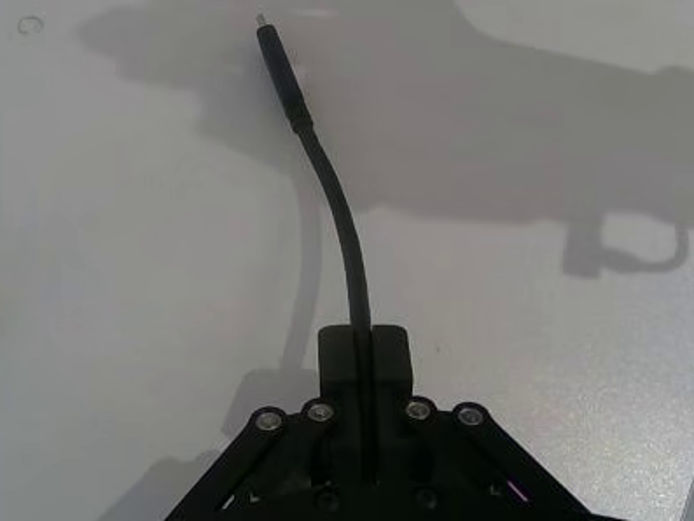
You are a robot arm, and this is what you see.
Q: So how far away from us is the spot at 117,437 in this picture? Use mm.
A: approx. 179 mm
Q: Could you tell me how far apart the spot at 191,184 and the spot at 117,437 really are? Use mm.
A: approx. 80 mm
Q: How far off is the spot at 621,180 from whoever took this picture? Use mm.
A: approx. 245 mm
Q: Estimate the camera's range to the spot at 388,163. Use mm.
A: approx. 229 mm
